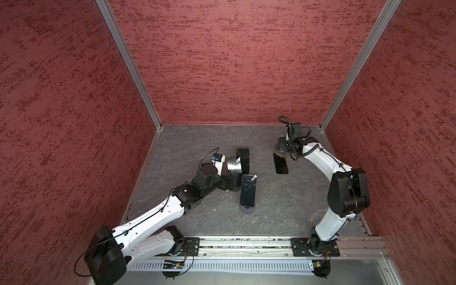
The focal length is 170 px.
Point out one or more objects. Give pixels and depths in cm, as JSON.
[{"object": "purple phone stand", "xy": [247, 210], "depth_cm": 86.0}, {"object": "black phone on rear stand", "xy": [244, 154], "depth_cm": 93.8}]
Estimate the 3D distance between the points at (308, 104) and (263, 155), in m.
0.451
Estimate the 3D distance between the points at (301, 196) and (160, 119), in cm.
104.7
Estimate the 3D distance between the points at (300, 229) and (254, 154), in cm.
46.5
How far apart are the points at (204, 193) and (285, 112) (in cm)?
83.2
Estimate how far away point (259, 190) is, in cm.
93.0
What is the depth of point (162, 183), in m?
0.949
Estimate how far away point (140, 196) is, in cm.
90.5
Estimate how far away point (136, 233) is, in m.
0.440
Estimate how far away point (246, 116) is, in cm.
121.2
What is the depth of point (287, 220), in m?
0.834
